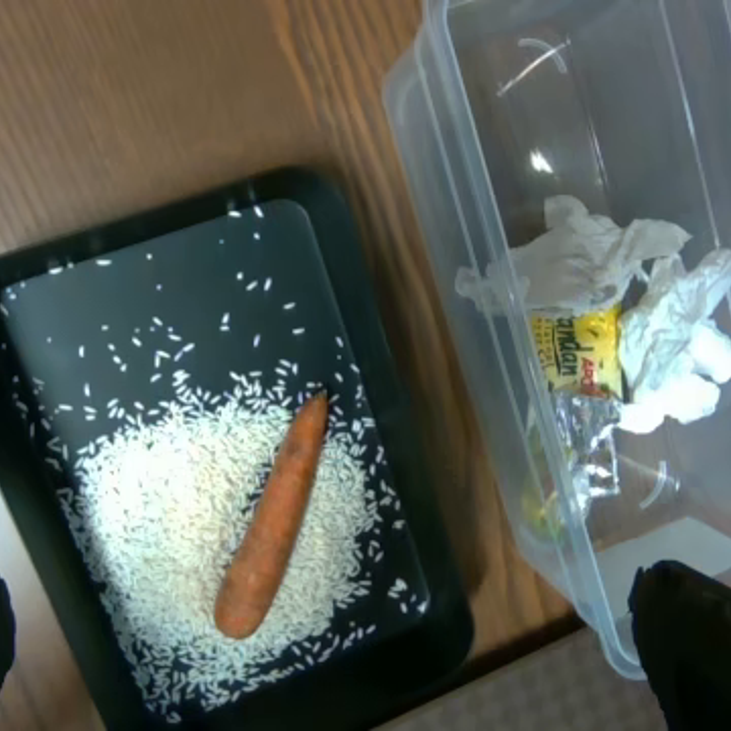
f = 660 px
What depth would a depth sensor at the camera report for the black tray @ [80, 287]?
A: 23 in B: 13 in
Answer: B
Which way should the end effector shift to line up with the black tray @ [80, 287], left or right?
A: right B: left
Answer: B
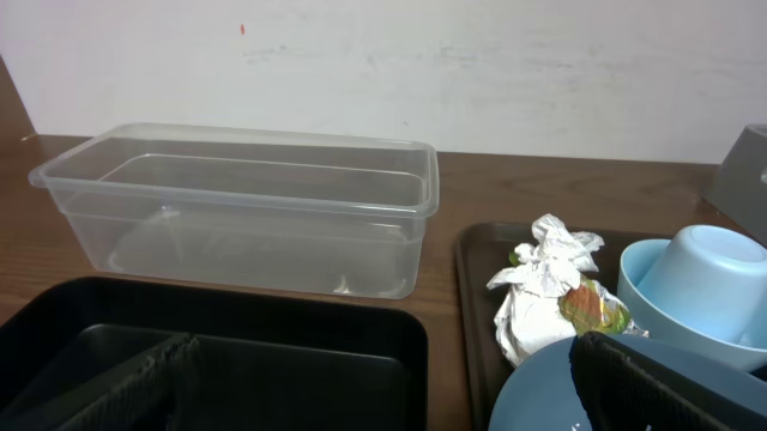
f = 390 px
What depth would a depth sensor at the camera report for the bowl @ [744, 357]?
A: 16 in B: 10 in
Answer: B
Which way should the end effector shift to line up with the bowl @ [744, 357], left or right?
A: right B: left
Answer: A
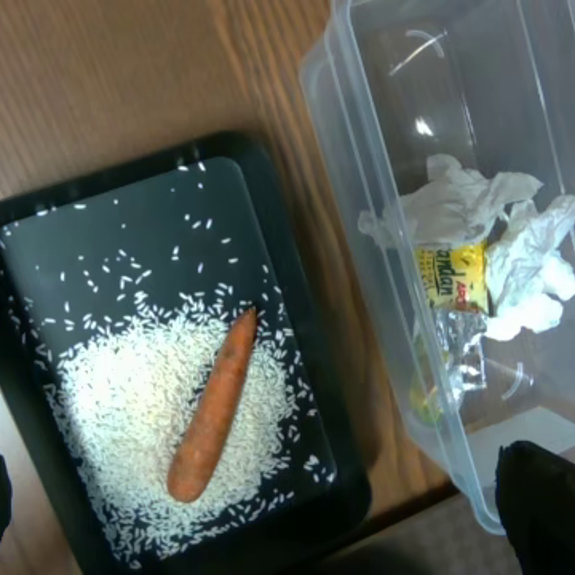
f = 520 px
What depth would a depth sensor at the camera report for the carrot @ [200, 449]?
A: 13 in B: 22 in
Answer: A
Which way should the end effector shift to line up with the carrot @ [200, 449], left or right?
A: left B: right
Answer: A
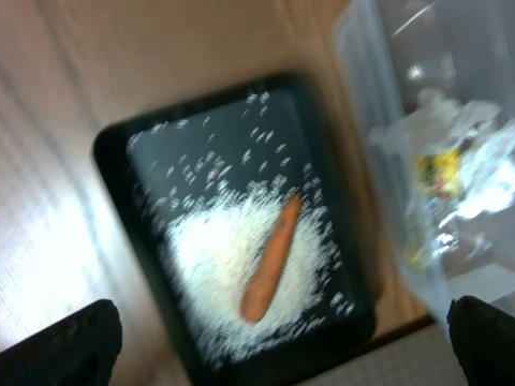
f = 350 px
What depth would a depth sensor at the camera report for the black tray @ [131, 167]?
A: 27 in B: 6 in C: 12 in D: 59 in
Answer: C
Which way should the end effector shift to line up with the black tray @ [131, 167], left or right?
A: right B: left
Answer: B
